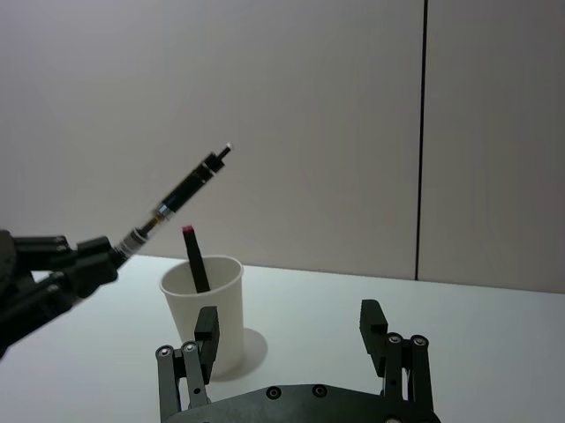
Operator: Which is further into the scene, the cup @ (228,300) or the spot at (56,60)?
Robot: spot at (56,60)
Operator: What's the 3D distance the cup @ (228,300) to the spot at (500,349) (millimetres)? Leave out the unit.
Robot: 307
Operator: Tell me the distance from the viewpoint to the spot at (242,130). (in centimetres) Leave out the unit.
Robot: 54.3
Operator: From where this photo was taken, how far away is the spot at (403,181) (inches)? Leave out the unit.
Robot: 18.9
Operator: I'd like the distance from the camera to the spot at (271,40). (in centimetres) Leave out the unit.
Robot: 48.0
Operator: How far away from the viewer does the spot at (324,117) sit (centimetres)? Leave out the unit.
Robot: 48.9
